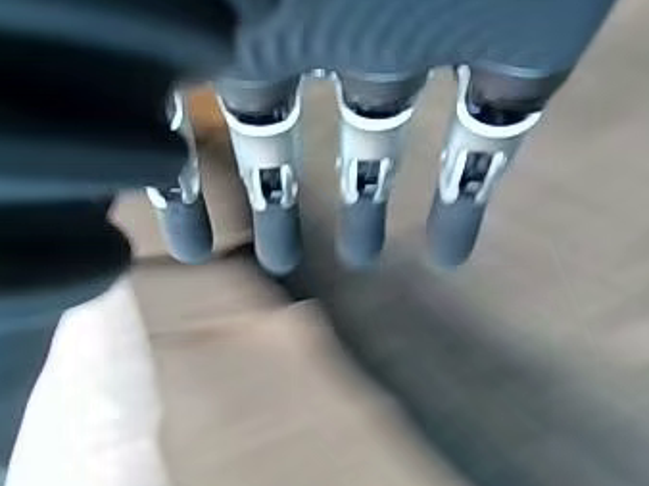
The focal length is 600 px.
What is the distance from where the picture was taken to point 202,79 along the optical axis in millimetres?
80

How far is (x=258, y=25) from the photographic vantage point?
83 millimetres

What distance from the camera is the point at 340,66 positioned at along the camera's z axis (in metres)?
0.094

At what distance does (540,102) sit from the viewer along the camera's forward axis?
135mm

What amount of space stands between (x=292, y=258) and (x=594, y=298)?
2.264 ft

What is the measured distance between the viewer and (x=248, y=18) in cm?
7.9

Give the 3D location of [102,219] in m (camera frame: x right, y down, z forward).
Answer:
(-0.030, -0.003, 0.083)

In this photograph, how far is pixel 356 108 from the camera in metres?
0.156

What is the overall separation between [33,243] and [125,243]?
0.048 ft

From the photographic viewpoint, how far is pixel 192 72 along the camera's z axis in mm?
77

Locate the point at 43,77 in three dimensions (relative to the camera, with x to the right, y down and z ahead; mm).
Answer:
(-29, -17, 65)

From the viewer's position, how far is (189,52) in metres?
0.073

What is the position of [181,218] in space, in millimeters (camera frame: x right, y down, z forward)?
(-40, -7, 169)

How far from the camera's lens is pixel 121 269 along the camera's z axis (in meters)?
0.085

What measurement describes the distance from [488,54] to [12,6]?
6.6 cm
